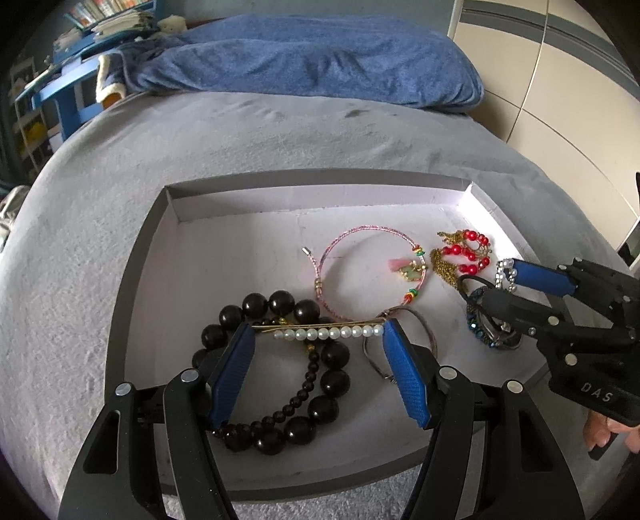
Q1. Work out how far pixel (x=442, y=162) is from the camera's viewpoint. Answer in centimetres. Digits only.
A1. 33.9

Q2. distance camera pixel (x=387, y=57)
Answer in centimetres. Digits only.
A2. 60.6

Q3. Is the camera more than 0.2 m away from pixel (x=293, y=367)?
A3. no

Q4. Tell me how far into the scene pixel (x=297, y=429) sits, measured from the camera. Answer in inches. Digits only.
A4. 3.5

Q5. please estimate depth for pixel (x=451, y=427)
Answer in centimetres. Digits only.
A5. 4.9

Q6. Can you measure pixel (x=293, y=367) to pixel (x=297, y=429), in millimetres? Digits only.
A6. 35

